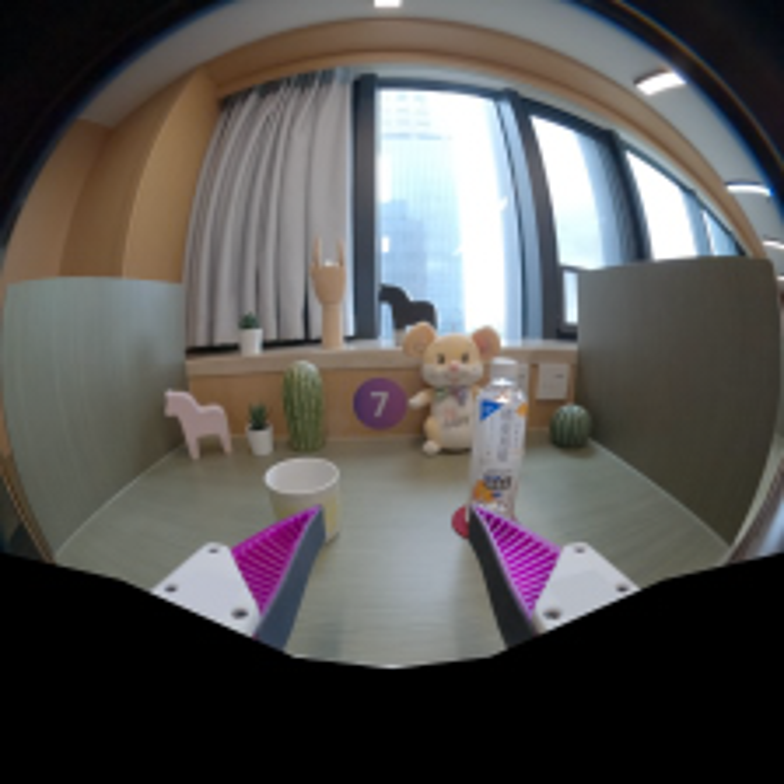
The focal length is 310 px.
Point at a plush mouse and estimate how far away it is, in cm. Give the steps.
Position in the image: (453, 365)
Edge pixels: (451, 337), (451, 449)
Span in the image = 449 - 337 = 112 px
Physical span ≈ 21.9 cm
Distance from the camera = focal length * physical span / span in the image = 310 * 21.9 / 112 = 60.6 cm
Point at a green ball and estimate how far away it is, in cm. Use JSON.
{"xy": [568, 425], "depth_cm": 57.1}
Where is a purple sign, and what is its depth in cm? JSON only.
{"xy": [379, 404], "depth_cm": 68.2}
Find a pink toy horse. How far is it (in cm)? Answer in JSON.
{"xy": [197, 421], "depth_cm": 54.7}
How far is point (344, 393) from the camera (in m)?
0.675
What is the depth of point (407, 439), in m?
0.688
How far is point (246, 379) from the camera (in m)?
0.664
